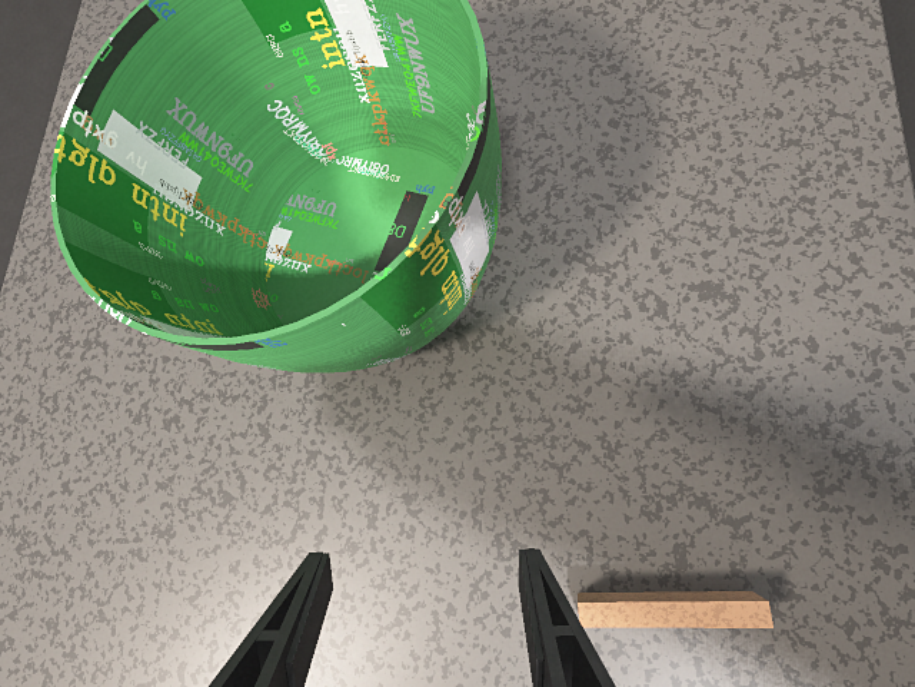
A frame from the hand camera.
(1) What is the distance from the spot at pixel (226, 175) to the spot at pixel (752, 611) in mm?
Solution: 343
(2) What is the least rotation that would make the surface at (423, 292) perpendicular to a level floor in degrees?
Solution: 2
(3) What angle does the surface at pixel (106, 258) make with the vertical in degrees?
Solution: 1
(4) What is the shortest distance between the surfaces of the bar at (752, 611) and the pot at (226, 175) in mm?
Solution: 136
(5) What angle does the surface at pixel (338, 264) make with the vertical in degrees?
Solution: 90
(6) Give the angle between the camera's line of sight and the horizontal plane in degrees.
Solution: 71
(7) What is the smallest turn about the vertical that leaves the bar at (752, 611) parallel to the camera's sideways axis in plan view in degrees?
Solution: 3
